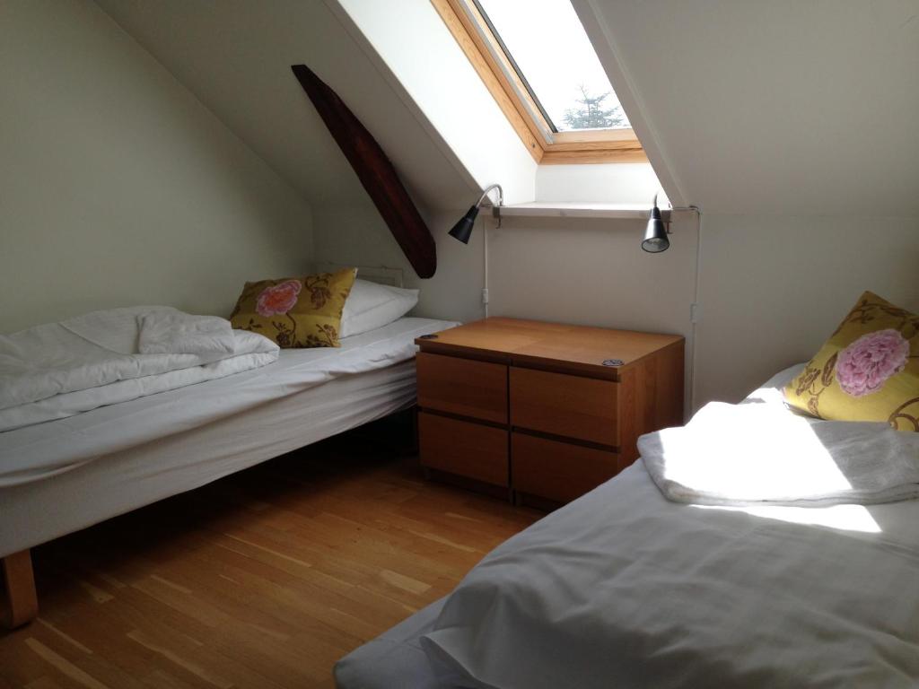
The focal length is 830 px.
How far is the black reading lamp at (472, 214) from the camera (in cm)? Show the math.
Opposite edges: (502, 186), (456, 240)
Real size ≈ 25.5 cm
Apparent size = √((502 - 456)² + (240 - 186)²) = 71 px
Distance from the camera = focal length × real size / apparent size = 830 × 25.5 / 71 = 298.1 cm
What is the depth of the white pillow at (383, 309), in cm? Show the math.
Opposite edges: (344, 304), (417, 303)
Real size ≈ 30.6 cm
Apparent size = √((417 - 344)² + (304 - 303)²) = 73 px
Distance from the camera = focal length × real size / apparent size = 830 × 30.6 / 73 = 347.9 cm
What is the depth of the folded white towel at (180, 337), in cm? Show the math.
Opposite edges: (137, 337), (235, 340)
Real size ≈ 33.4 cm
Apparent size = √((235 - 137)² + (340 - 337)²) = 98 px
Distance from the camera = focal length × real size / apparent size = 830 × 33.4 / 98 = 282.9 cm
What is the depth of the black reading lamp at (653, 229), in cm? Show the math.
Opposite edges: (658, 206), (646, 252)
Real size ≈ 15.0 cm
Apparent size = √((658 - 646)² + (252 - 206)²) = 48 px
Distance from the camera = focal length × real size / apparent size = 830 × 15.0 / 48 = 259.4 cm
